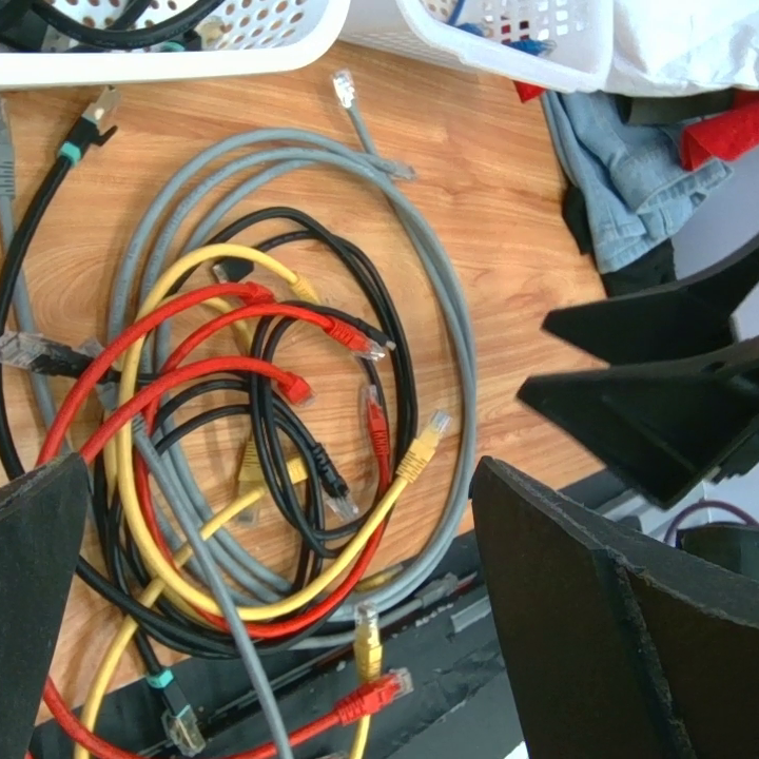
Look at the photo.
fingertip distance (the basket near (556, 70)): 16.3 inches.
